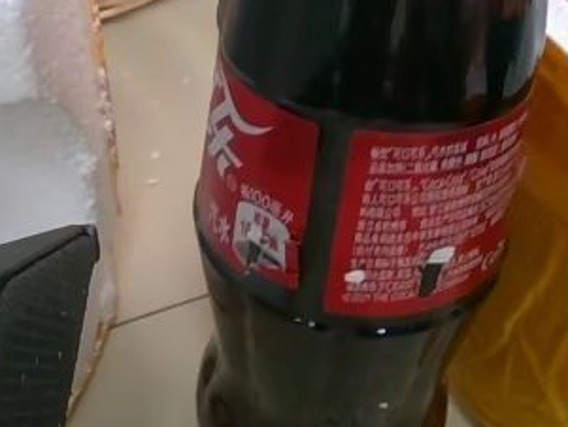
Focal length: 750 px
[INFO] viewer distance to the surface at 399,246: 12cm.
[INFO] the surface at 440,197 range from camera: 11cm.
[INFO] less depth (the surface at 548,63 vs the surface at 416,403): The surface at 548,63.
[INFO] distance the surface at 399,246 to the surface at 270,223: 2cm.
[INFO] farther from viewpoint the surface at 270,223 vs the surface at 250,395: The surface at 250,395.
[INFO] the surface at 327,97 depth: 11cm.
[INFO] point-to-point distance the surface at 440,197–the surface at 250,395: 7cm.
